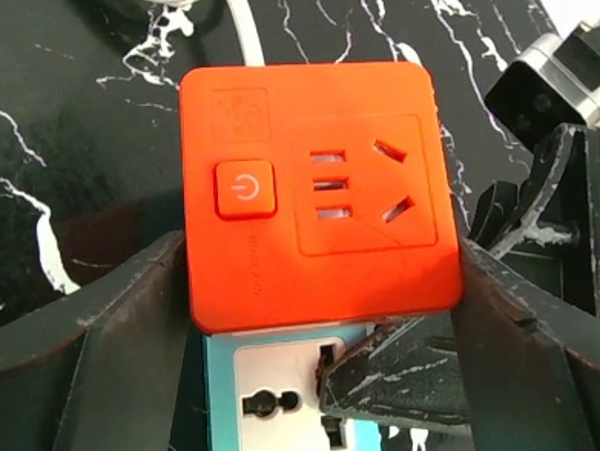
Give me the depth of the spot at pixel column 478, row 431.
About 124 mm.
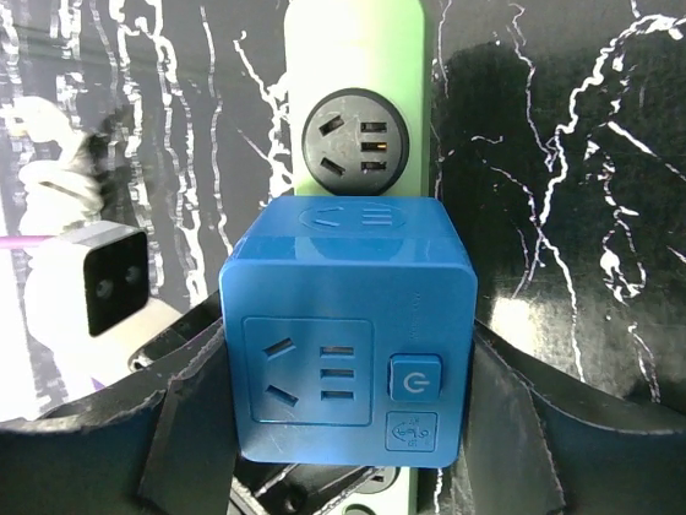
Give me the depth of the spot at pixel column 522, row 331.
About 199 mm.
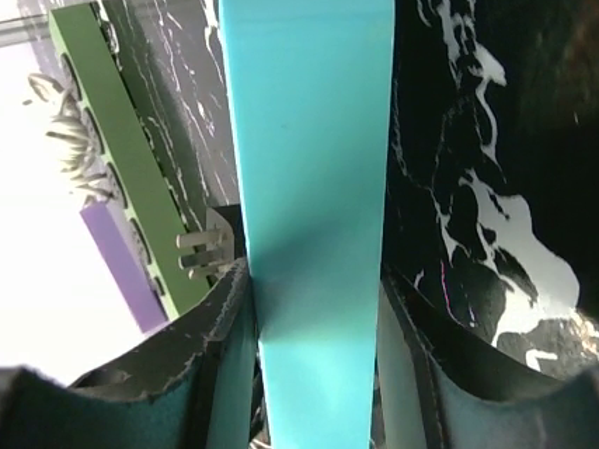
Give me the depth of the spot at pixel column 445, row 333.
About 93 mm.
